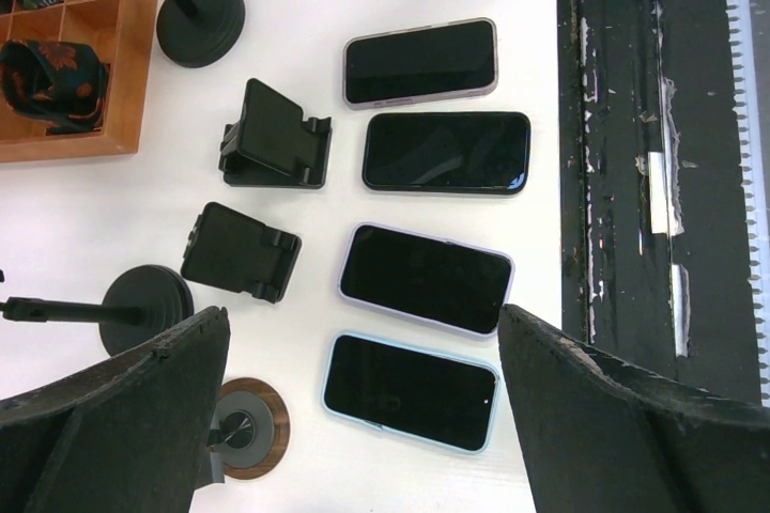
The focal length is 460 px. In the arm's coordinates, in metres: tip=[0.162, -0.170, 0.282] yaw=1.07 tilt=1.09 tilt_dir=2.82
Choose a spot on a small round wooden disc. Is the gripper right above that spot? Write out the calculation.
Small round wooden disc: at (251, 385)
Spot straight below the gripper: (462, 331)
Offset right in the picture: about -0.204 m
Offset up in the picture: about -0.049 m
Picture right, in the arm's axes = (cos(yaw), sin(yaw)) = (cos(1.07), sin(1.07)) = (0.480, 0.877)
Picture up, in the arm's axes = (-sin(yaw), cos(yaw)) = (-0.877, 0.480)
Move = offset right * picture right + offset up * picture up = -0.204 * (0.480, 0.877) + (-0.049) * (-0.877, 0.480) = (-0.055, -0.202) m
New position = tip + move = (0.162, -0.170) + (-0.055, -0.202) = (0.107, -0.372) m
Length of the move = sqrt((-0.055)^2 + (-0.202)^2) = 0.209 m
Lined up (within 0.02 m)? 0.209 >= 0.02, so no
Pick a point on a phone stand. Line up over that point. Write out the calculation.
Phone stand: at (274, 146)
Spot straight below the gripper: (462, 331)
Offset right in the picture: about -0.151 m
Offset up in the picture: about 0.164 m
Picture right, in the arm's axes = (cos(yaw), sin(yaw)) = (cos(1.07), sin(1.07)) = (0.480, 0.877)
Picture up, in the arm's axes = (-sin(yaw), cos(yaw)) = (-0.877, 0.480)
Move = offset right * picture right + offset up * picture up = -0.151 * (0.480, 0.877) + 0.164 * (-0.877, 0.480) = (-0.216, -0.054) m
New position = tip + move = (0.162, -0.170) + (-0.216, -0.054) = (-0.054, -0.224) m
Length of the move = sqrt((-0.216)^2 + (-0.054)^2) = 0.223 m
Lined up to begin with (within 0.02 m)? 0.223 >= 0.02, so no
